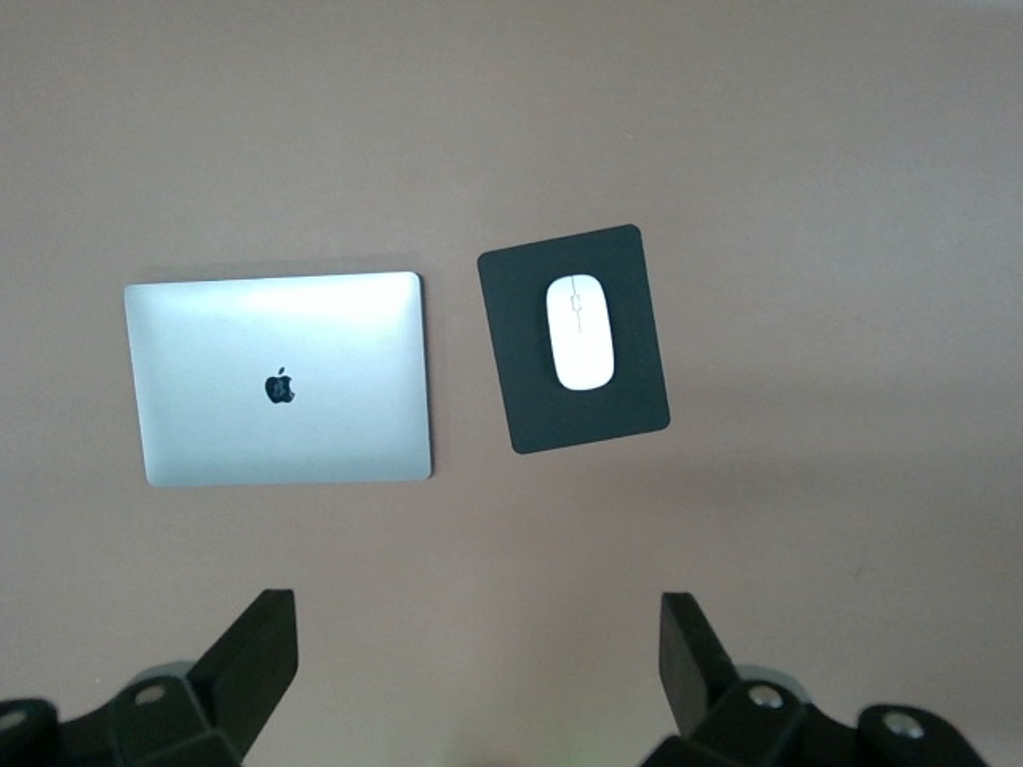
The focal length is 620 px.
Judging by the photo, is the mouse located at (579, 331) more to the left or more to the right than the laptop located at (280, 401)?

right

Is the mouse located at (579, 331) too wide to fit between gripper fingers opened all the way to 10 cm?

no

